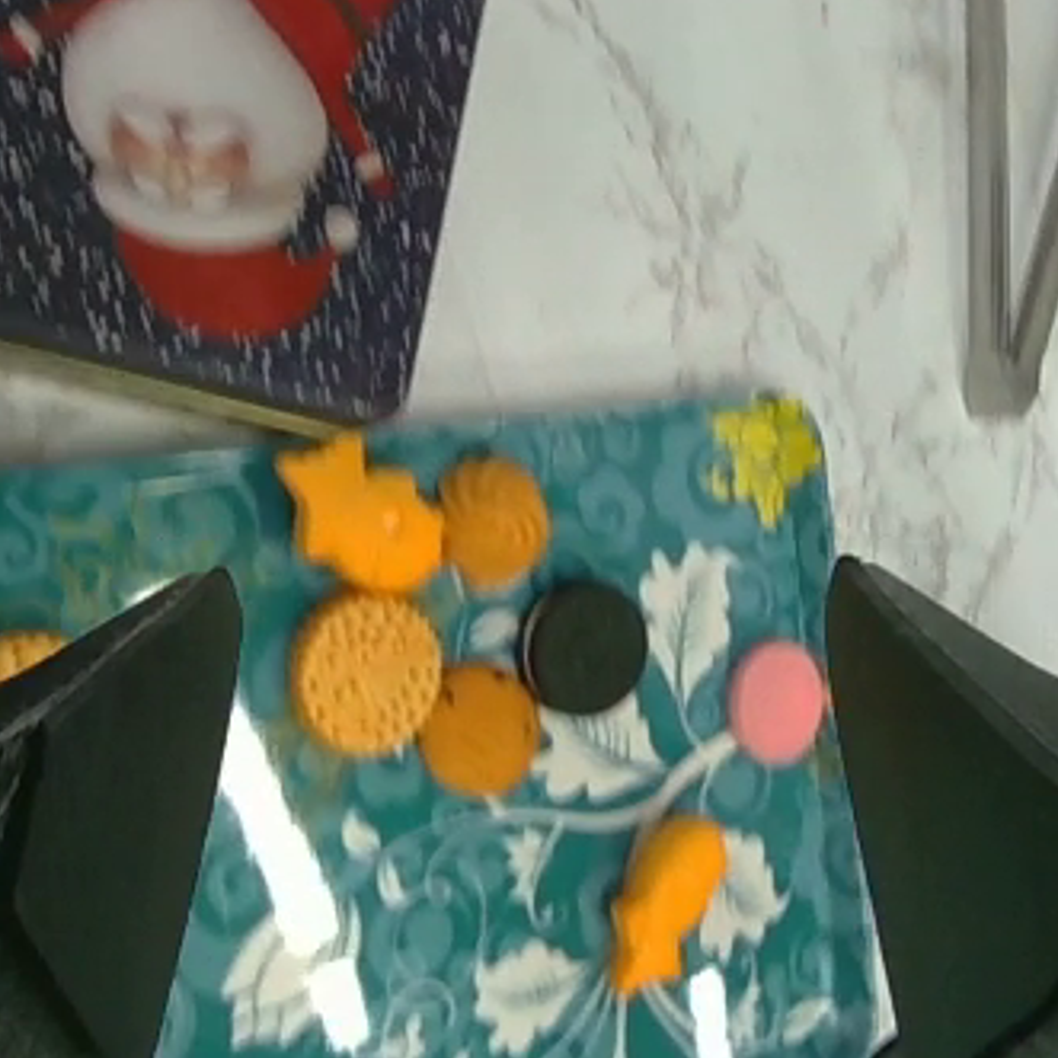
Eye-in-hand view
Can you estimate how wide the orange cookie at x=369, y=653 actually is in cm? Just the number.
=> 5
